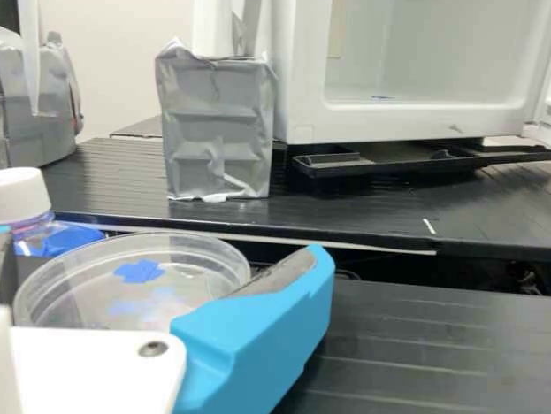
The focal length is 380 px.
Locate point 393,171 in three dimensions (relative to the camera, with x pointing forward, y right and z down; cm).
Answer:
(36.2, 11.0, -3.4)

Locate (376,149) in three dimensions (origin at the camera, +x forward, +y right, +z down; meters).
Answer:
(0.429, 0.112, -0.064)

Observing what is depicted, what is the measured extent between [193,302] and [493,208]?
0.283 meters

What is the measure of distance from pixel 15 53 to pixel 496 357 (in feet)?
1.399

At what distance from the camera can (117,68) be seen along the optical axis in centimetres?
93.2

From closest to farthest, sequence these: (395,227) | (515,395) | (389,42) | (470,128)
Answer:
(515,395) → (395,227) → (470,128) → (389,42)

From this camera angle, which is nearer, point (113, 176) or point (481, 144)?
point (113, 176)

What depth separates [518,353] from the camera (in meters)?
0.160

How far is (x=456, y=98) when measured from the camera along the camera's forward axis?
542mm

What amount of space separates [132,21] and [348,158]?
2.443ft

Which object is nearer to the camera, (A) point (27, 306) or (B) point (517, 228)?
(A) point (27, 306)

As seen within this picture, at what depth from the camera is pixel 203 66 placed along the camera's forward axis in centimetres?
29.7

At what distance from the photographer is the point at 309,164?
338mm

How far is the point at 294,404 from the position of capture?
134 mm

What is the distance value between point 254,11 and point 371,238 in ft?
0.864

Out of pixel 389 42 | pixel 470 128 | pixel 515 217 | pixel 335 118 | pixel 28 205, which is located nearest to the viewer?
pixel 28 205

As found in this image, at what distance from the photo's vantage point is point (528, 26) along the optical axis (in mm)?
446

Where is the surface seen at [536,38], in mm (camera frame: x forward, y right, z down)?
(438, 295, -191)

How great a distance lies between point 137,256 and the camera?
0.619 feet

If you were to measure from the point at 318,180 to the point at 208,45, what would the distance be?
0.168 meters

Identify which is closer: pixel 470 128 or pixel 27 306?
pixel 27 306

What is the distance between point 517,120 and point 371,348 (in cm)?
42.7

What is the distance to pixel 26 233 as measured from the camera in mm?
241
